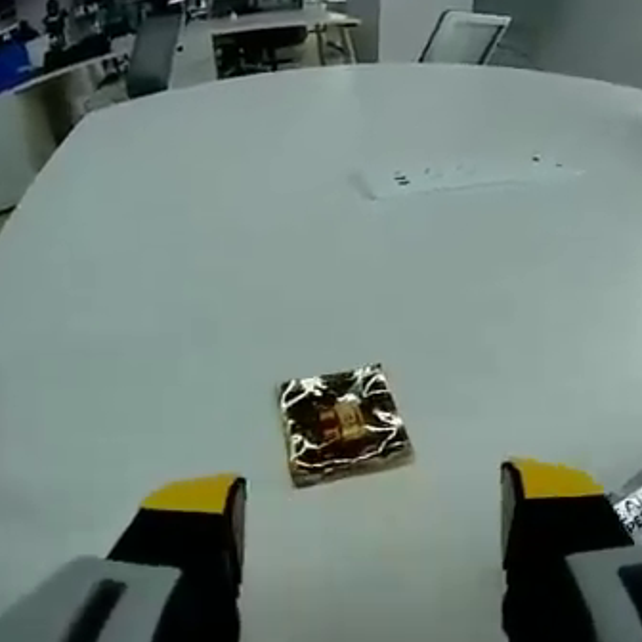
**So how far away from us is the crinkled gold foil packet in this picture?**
205 mm.

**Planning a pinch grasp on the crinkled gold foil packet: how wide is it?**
63 mm.

